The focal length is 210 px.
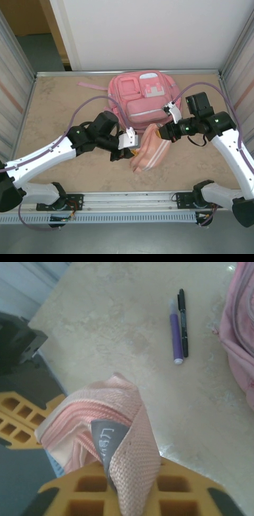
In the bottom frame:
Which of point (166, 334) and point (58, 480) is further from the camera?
point (166, 334)

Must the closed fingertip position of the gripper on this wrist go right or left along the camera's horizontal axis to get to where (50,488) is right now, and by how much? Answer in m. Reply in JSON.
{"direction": "left", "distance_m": 0.028}

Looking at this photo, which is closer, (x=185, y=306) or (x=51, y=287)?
(x=185, y=306)

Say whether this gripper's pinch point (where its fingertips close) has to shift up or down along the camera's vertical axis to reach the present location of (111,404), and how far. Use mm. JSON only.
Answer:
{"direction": "up", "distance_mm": 30}

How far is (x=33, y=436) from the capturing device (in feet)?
0.50

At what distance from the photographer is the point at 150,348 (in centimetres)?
40.8

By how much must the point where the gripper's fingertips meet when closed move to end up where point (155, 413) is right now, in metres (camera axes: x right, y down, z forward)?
(0.046, 0.007, 0.273)

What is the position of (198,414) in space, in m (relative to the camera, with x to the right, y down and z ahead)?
(0.114, 0.041, 0.326)

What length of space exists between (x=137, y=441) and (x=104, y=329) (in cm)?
45.5

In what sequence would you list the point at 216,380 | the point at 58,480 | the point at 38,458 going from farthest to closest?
the point at 38,458, the point at 216,380, the point at 58,480

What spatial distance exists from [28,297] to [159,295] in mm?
462

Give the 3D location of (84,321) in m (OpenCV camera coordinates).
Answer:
(-0.110, -0.174, 0.539)

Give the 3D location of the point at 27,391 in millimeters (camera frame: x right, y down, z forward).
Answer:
(-77, 2, 163)

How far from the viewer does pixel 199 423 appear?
322mm

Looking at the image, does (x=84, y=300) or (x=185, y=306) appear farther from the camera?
(x=84, y=300)

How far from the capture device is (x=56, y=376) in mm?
547

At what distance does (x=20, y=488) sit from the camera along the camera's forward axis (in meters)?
0.52

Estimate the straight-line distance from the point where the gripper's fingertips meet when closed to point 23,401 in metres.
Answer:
0.10

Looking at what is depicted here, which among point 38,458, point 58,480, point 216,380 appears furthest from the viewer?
point 38,458

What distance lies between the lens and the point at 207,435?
12.26 inches

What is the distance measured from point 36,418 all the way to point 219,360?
0.940 feet

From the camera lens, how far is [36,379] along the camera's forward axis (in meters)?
0.18

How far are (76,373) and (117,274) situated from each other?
0.27m

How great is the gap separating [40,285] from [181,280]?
47.0 cm

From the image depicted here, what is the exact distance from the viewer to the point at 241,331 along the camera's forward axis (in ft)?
0.83

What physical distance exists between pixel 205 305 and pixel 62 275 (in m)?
0.49

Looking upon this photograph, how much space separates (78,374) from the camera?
0.50 metres
